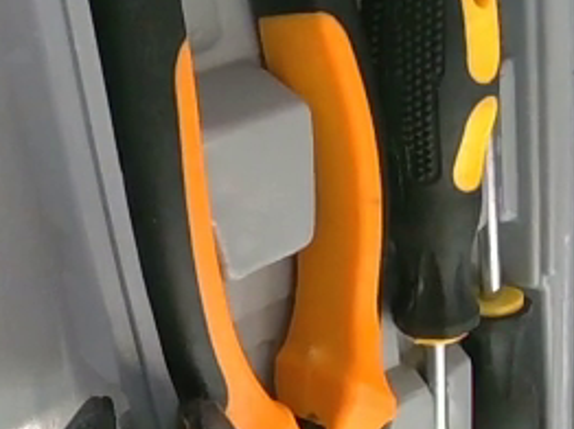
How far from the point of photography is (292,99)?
16.1cm

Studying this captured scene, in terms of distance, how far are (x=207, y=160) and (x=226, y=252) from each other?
1.8 centimetres

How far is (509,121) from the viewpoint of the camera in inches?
7.78

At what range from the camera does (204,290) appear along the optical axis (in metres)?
0.145

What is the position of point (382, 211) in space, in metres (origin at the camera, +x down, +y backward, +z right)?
(0.000, -0.174, 0.018)

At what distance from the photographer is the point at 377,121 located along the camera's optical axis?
169 millimetres

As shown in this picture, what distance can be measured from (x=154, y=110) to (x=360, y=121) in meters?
0.045

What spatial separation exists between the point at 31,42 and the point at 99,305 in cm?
4.3

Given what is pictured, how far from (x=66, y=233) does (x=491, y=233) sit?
106mm

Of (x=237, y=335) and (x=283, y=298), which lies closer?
(x=237, y=335)

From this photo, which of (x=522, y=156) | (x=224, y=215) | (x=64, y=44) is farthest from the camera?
(x=522, y=156)

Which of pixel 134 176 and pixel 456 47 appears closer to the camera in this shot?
pixel 134 176

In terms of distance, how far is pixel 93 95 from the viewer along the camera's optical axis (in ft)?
0.420

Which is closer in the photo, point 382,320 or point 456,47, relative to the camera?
point 456,47

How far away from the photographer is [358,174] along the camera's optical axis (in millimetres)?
166

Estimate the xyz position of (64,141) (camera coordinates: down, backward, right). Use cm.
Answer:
(-1.1, -12.8, -3.4)

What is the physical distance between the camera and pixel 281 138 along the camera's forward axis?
158mm

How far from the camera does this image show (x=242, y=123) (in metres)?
0.153

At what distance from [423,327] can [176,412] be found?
64 mm

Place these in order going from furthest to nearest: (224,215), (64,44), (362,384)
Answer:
(362,384)
(224,215)
(64,44)

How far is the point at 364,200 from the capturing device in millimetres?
167

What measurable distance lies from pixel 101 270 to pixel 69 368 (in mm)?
29

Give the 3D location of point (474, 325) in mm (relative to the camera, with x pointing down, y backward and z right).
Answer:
(25, -193, 40)
